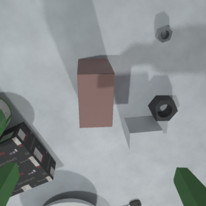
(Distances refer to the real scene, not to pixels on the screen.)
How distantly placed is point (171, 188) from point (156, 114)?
0.221m

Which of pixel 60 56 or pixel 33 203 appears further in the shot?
pixel 33 203

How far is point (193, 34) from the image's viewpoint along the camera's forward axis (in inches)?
11.21

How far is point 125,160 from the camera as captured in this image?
384 millimetres

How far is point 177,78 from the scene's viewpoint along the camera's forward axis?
314mm

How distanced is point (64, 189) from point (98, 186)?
0.074 metres

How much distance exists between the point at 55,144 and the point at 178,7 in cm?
29.4

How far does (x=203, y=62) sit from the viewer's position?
0.306m

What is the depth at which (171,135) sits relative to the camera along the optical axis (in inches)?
14.42

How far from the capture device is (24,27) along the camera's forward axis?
25.7 cm

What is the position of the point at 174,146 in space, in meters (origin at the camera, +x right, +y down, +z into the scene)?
(0.141, 0.085, 0.380)

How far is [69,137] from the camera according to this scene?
0.346 m

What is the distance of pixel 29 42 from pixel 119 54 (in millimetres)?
131

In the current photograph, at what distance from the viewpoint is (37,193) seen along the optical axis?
0.405 m

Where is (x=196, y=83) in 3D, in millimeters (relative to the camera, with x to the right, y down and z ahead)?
(155, -32, 322)

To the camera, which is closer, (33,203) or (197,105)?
(197,105)

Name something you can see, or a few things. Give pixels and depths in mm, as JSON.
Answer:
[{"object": "box", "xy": [95, 92], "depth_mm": 232}, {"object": "key", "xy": [133, 205], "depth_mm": 445}, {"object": "block", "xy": [142, 132], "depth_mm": 299}, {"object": "nut", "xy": [167, 36], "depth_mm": 276}]
